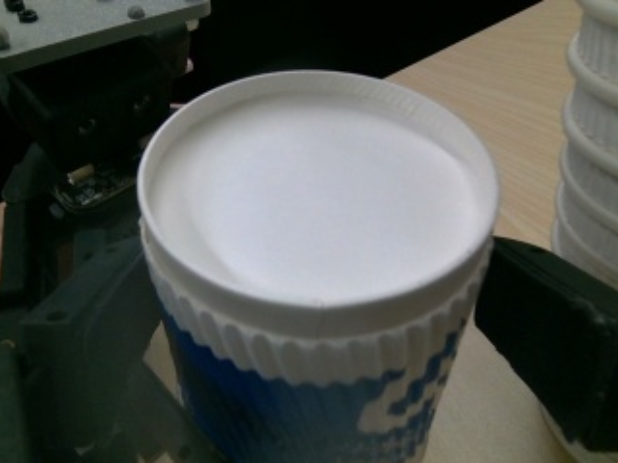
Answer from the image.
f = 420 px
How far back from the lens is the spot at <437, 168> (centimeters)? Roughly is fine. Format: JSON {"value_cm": 8}
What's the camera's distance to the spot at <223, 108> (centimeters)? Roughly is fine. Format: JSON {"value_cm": 8}
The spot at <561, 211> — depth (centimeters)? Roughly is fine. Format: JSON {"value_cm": 12}
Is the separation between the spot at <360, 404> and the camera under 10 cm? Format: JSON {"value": true}
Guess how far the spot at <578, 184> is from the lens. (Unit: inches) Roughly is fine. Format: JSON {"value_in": 4}
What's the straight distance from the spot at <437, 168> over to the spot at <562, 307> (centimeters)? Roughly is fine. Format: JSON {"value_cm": 3}
